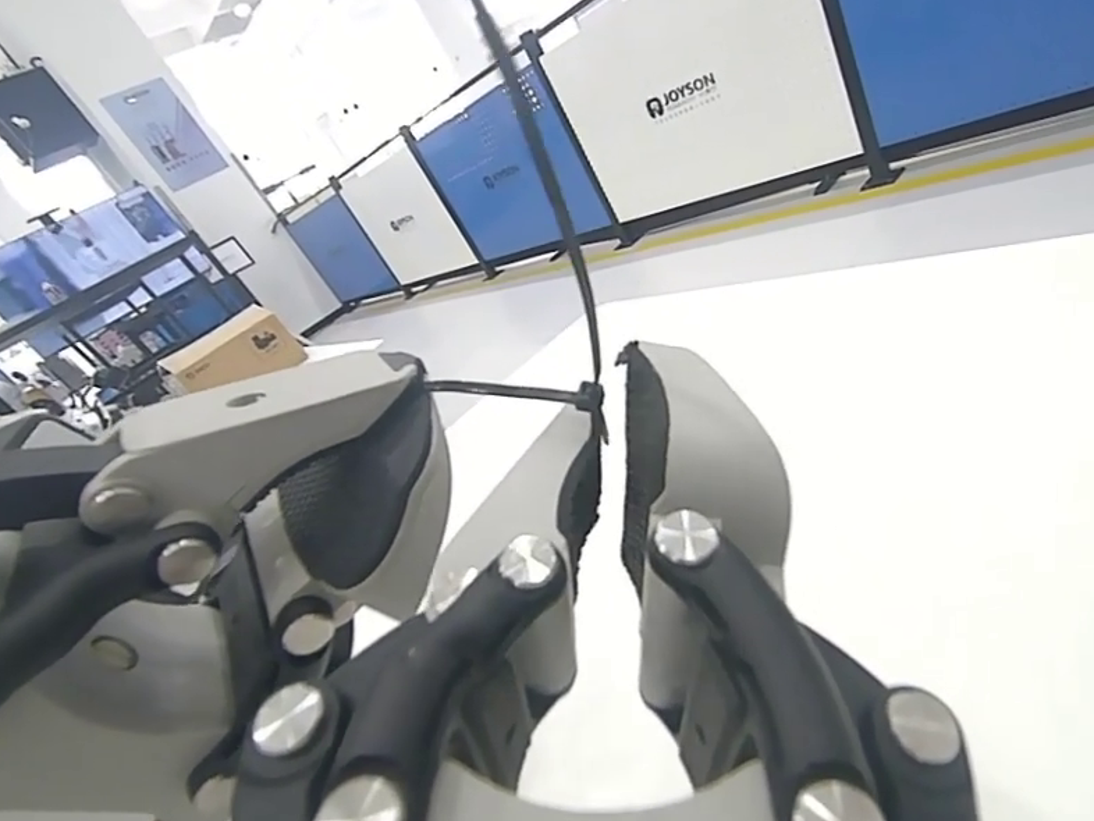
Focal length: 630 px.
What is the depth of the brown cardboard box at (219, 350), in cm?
144.9
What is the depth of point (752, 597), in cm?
7.8
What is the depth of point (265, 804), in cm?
6.3
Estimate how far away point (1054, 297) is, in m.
0.37
